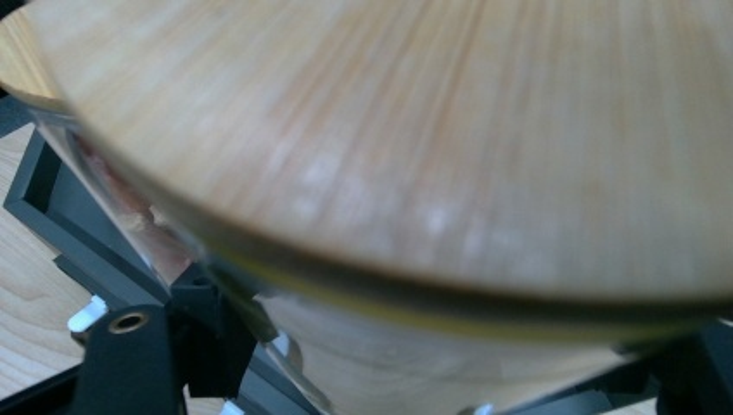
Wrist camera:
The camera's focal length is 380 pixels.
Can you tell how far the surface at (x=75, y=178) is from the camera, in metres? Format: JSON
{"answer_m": 0.26}
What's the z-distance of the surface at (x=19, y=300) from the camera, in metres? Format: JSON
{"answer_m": 0.33}
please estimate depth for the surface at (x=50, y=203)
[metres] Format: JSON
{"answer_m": 0.24}
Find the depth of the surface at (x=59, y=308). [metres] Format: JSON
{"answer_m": 0.33}
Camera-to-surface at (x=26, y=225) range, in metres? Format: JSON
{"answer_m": 0.22}
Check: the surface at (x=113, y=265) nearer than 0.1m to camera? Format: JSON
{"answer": false}
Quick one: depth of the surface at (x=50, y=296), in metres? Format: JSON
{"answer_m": 0.34}
